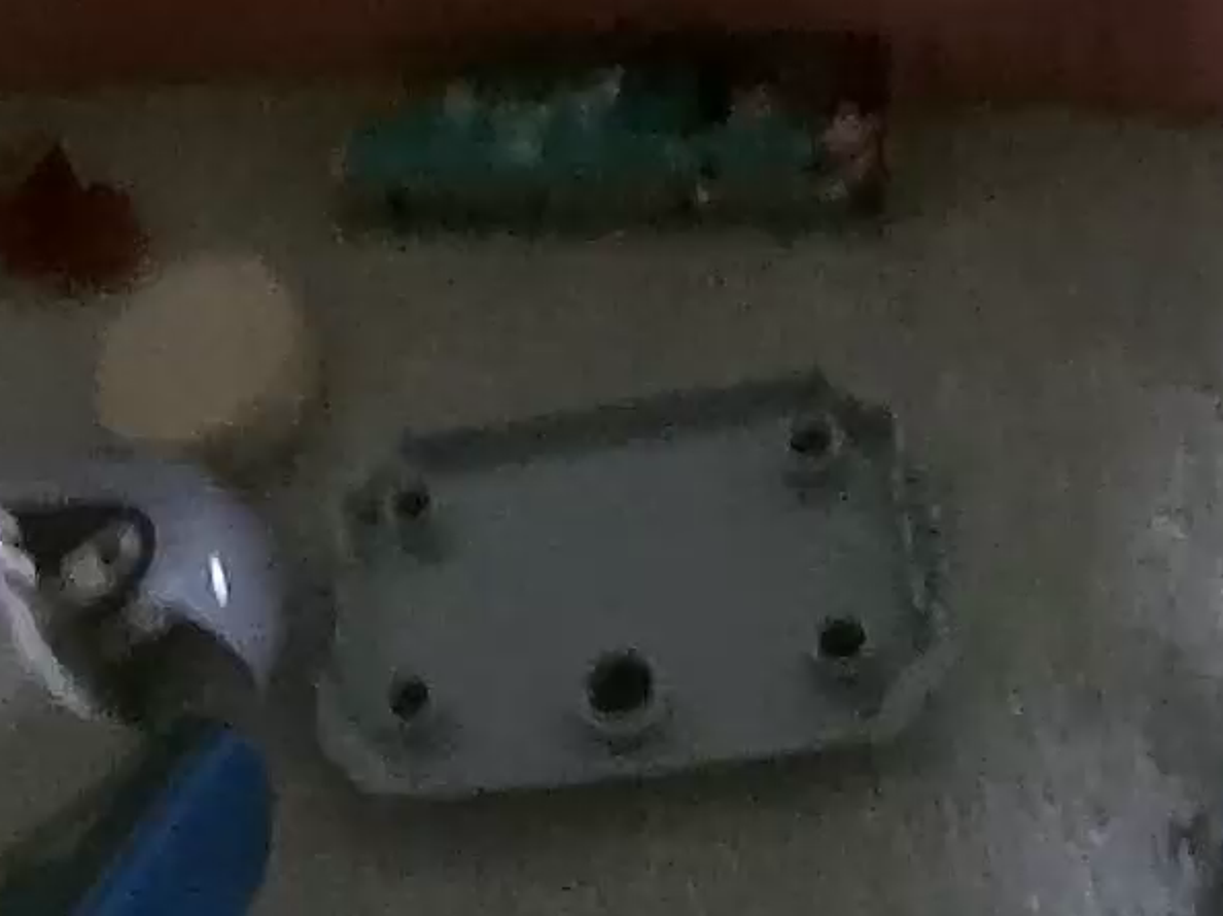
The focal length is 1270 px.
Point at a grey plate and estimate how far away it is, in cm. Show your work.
Pixel: (626, 583)
Edges: (316, 635), (940, 544)
Apparent size = sqrt((940 - 316)^2 + (635 - 544)^2) = 631 px
True size ≈ 7.0 cm
Depth = focal length * true size / apparent size = 1270 * 7.0 / 631 = 14.1 cm
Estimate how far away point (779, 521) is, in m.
0.139
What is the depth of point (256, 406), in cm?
14.4
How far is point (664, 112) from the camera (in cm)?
16.1
